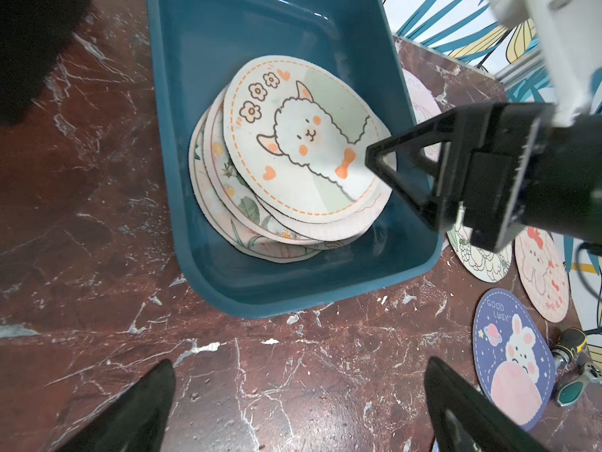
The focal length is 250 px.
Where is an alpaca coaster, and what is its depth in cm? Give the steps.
Location: (303, 127)
Edges: (227, 90), (375, 189)
Apparent size = √((375 - 227)² + (189 - 90)²) = 178 px
Physical size ≈ 17.7 cm
Distance from the camera = focal length · physical size / apparent size = 250 · 17.7 / 178 = 24.9 cm
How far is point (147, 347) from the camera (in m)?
0.187
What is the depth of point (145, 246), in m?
0.201
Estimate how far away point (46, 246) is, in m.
0.175
